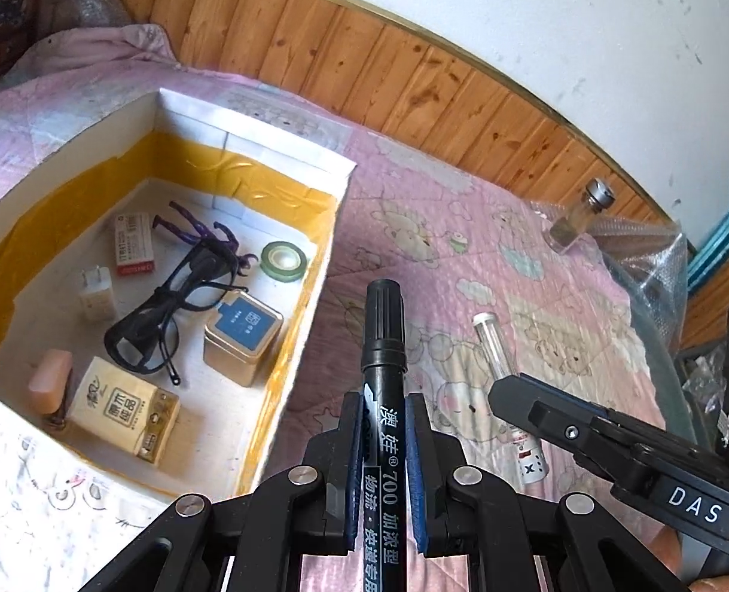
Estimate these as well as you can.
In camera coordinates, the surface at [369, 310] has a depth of 0.13 m.
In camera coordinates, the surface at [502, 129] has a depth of 0.68 m.
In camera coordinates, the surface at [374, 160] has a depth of 0.60 m.
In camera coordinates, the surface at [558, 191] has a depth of 0.77 m.
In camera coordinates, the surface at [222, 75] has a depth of 0.59 m.
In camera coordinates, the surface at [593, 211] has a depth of 0.65 m.
